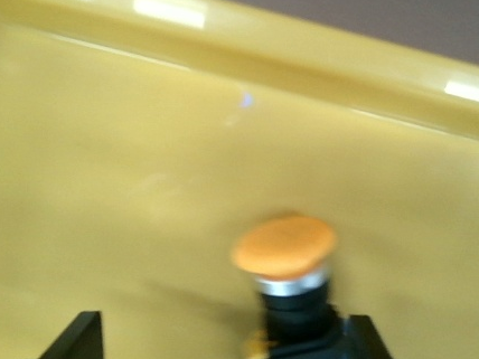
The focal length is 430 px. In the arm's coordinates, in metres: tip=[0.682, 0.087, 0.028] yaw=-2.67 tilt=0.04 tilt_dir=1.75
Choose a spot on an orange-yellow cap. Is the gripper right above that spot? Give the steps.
Orange-yellow cap: pixel (283, 248)
Going straight down, the gripper lands at: (233, 290)
Offset right in the image ~ 0.021 m
Offset up in the image ~ 0.028 m
Image right, in the arm's axes = (cos(yaw), sin(yaw)) = (cos(-2.67), sin(-2.67)) = (-0.891, -0.454)
Image up, in the arm's axes = (-sin(yaw), cos(yaw)) = (0.454, -0.891)
Move = offset right * image right + offset up * image up = 0.021 * (-0.891, -0.454) + 0.028 * (0.454, -0.891) = (-0.006, -0.034) m
Target = tip + move = (0.682, 0.087) + (-0.006, -0.034) = (0.676, 0.053) m
Length of the move = sqrt((-0.006)**2 + (-0.034)**2) = 0.035 m
Lined up (within 0.02 m)? 0.035 >= 0.02, so no
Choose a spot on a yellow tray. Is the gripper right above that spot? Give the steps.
Yellow tray: pixel (102, 123)
Going straight down, the gripper lands at: (233, 290)
Offset right in the image ~ -0.053 m
Offset up in the image ~ 0.075 m
Image right, in the arm's axes = (cos(yaw), sin(yaw)) = (cos(-2.67), sin(-2.67)) = (-0.891, -0.454)
Image up, in the arm's axes = (-sin(yaw), cos(yaw)) = (0.454, -0.891)
Move = offset right * image right + offset up * image up = -0.053 * (-0.891, -0.454) + 0.075 * (0.454, -0.891) = (0.081, -0.043) m
Target = tip + move = (0.682, 0.087) + (0.081, -0.043) = (0.763, 0.044) m
Length of the move = sqrt(0.081**2 + (-0.043)**2) = 0.092 m
Lined up (within 0.02 m)? 0.092 >= 0.02, so no
